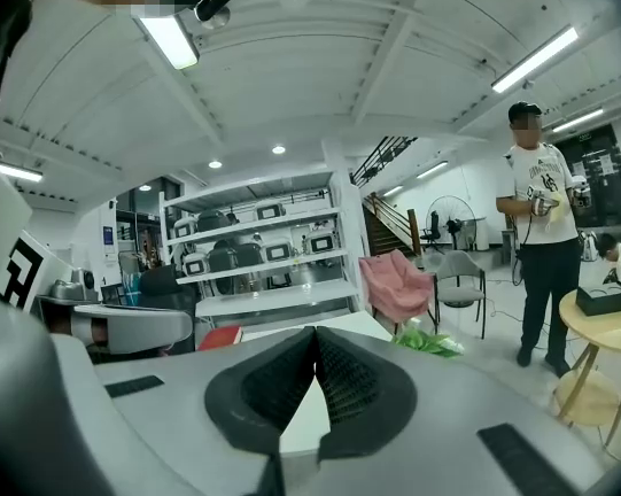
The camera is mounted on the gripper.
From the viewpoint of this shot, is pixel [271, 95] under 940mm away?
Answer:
nope
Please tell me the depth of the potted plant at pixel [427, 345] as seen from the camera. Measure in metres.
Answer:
0.300m
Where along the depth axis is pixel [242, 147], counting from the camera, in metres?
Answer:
2.189m
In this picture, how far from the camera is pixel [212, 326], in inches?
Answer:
90.3in
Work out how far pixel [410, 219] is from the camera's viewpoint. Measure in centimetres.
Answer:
458.7cm
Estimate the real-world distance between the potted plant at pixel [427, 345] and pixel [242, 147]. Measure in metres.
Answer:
2.783m
